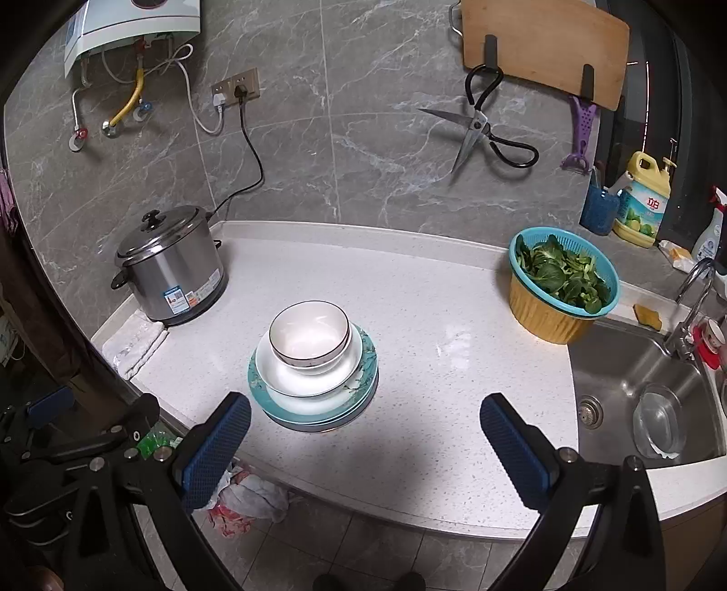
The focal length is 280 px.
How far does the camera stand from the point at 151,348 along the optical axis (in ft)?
1.640

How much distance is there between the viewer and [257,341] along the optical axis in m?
0.521

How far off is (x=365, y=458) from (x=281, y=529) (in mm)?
956

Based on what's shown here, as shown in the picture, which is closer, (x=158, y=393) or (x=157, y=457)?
(x=157, y=457)

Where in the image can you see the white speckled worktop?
(436, 318)

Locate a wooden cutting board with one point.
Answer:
(545,46)

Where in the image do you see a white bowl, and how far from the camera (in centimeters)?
(310, 335), 42.1 centimeters

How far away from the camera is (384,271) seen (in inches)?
26.15

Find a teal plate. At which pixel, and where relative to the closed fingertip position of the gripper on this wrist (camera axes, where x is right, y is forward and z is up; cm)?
[364, 387], offset (-0.1, 26.4, -6.5)

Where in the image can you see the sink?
(636, 378)

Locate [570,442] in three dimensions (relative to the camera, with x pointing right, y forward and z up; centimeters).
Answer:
(33.8, 32.7, -20.6)

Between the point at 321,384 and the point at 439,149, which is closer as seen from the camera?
the point at 321,384

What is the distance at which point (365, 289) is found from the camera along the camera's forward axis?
0.621 m

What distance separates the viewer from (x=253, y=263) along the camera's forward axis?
2.400 feet

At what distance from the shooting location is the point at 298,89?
1.581 ft

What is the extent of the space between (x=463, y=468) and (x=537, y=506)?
1.059 ft

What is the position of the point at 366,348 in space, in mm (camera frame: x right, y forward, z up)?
(4, 434, -50)

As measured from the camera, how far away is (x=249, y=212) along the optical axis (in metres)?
0.788

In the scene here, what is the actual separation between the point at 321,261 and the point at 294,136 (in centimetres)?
34.1

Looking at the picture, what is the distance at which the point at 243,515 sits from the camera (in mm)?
917

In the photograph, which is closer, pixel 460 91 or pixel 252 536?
pixel 460 91

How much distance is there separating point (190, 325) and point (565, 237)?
90.8cm

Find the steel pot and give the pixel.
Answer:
[171,264]
